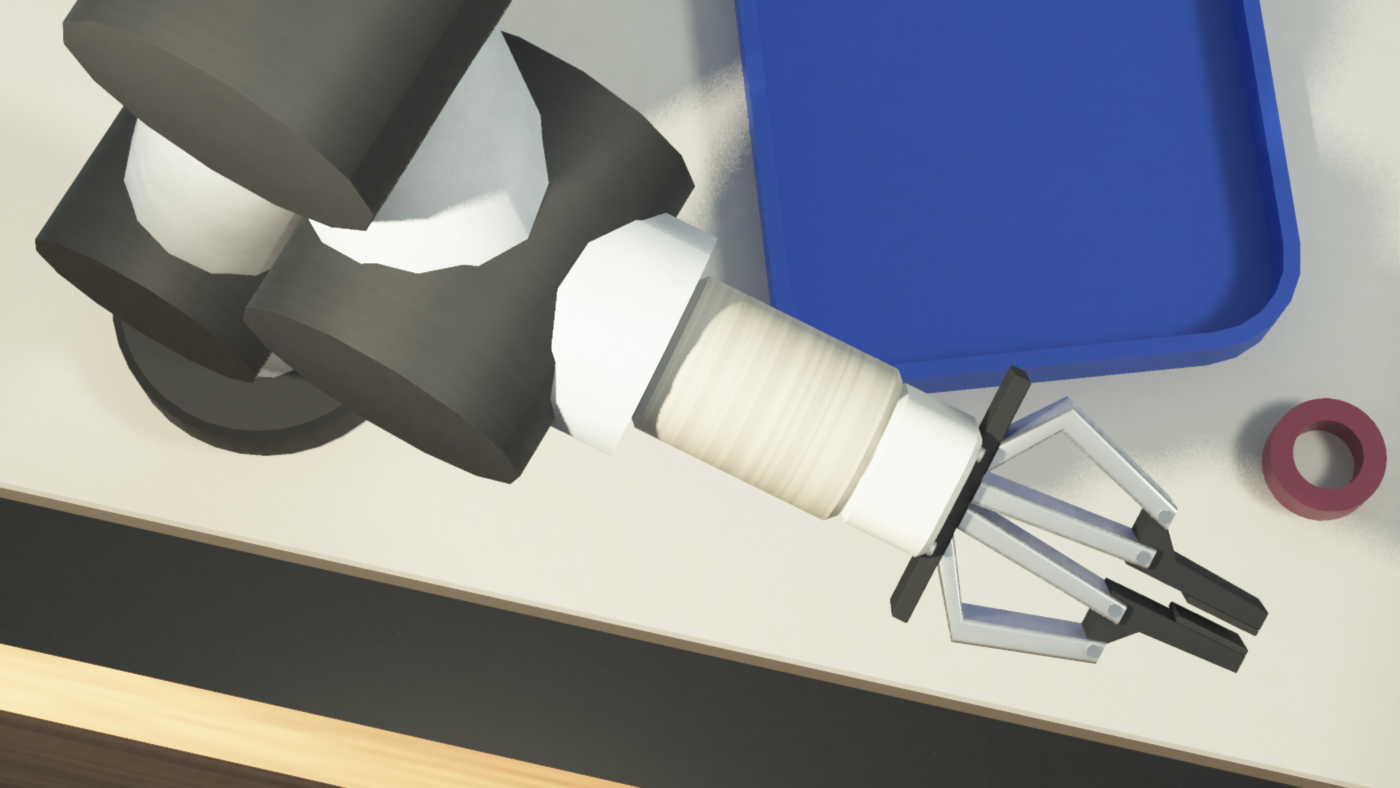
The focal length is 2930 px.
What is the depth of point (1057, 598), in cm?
132.2
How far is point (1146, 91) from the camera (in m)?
1.38
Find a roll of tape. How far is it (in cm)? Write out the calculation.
Location: (1342, 427)
Opposite edges: (1280, 503), (1367, 415)
Span in pixels = √((1367 - 1280)² + (503 - 415)²) = 124 px
True span ≈ 5.7 cm
Depth = focal length × true span / span in pixels = 2930 × 5.7 / 124 = 134.7 cm
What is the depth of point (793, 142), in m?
1.37
